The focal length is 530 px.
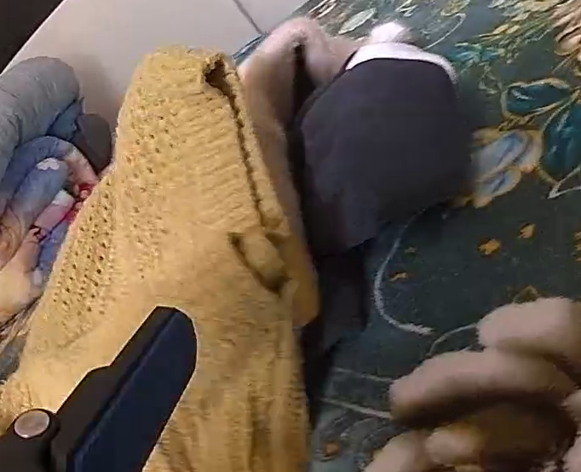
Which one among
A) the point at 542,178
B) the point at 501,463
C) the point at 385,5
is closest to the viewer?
the point at 501,463

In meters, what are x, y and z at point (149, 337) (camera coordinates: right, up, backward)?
(-0.029, -0.021, -0.103)

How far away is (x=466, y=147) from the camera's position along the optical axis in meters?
0.276

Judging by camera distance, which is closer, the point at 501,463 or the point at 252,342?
the point at 501,463

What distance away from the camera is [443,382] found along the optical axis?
0.205m

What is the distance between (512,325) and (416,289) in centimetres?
6.8

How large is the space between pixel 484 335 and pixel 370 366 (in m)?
0.061

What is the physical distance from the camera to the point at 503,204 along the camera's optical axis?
9.87 inches

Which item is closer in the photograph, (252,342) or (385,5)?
(252,342)

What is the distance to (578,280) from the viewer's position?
0.185m

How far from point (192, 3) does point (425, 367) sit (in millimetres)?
1700

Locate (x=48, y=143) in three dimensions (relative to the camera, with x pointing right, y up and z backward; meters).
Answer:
(-0.641, 0.213, -1.251)

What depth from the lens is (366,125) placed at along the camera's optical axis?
0.936 feet

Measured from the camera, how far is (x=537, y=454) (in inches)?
5.95

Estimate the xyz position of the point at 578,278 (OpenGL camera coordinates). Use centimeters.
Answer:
(11.3, -2.0, -18.5)

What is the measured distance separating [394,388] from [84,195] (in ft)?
4.054

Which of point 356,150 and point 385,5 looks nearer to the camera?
point 356,150

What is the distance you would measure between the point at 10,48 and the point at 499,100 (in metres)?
1.977

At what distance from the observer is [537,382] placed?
0.170m

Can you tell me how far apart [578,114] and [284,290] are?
0.601ft

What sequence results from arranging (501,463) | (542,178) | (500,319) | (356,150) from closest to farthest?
1. (501,463)
2. (500,319)
3. (542,178)
4. (356,150)

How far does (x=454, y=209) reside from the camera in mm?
279

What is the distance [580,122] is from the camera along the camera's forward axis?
0.244 metres
